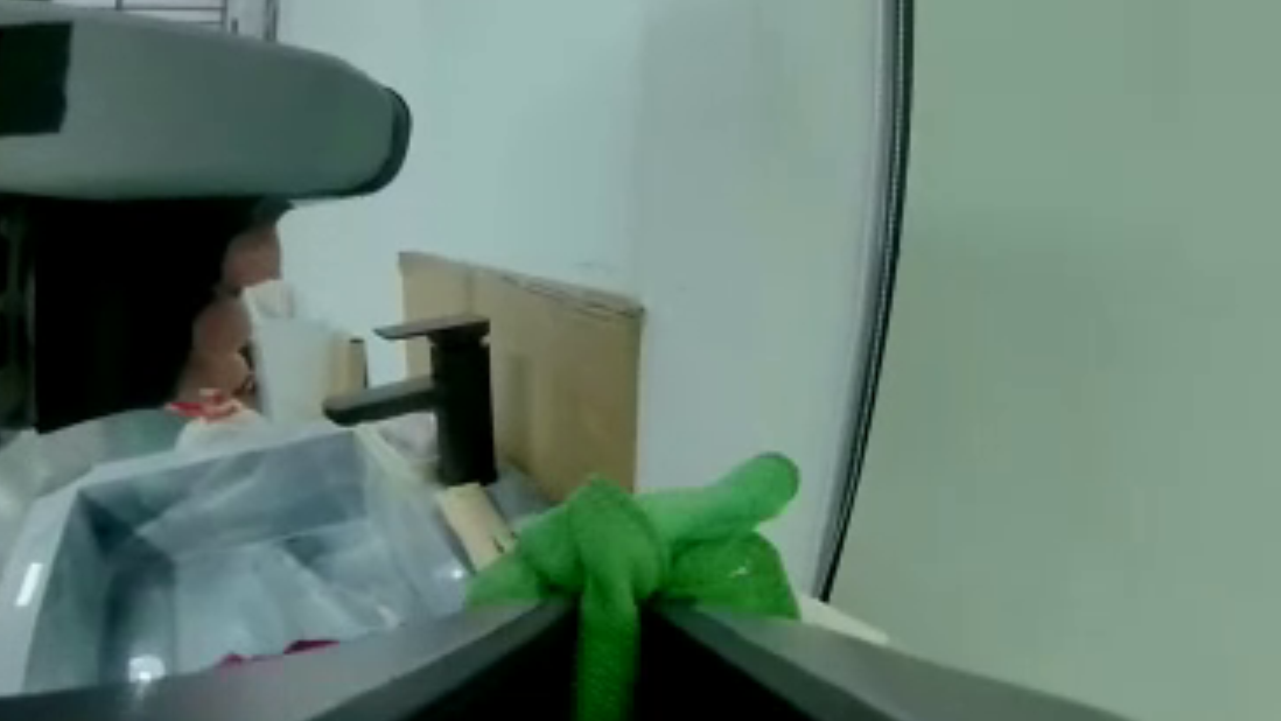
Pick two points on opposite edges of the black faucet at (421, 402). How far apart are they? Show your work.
Real size: about 15.1 cm
Opposite edges: (323, 408), (488, 398)
Apparent size = sqrt((488 - 323)^2 + (408 - 398)^2) = 165 px
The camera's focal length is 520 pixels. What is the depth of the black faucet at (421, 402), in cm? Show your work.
Distance from the camera = focal length * real size / apparent size = 520 * 15.1 / 165 = 47.6 cm
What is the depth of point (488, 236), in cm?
65.1
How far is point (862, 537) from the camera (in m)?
0.52
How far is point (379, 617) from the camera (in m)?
0.48
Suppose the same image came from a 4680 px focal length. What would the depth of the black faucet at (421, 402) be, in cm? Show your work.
Distance from the camera = focal length * real size / apparent size = 4680 * 15.1 / 165 = 428.3 cm
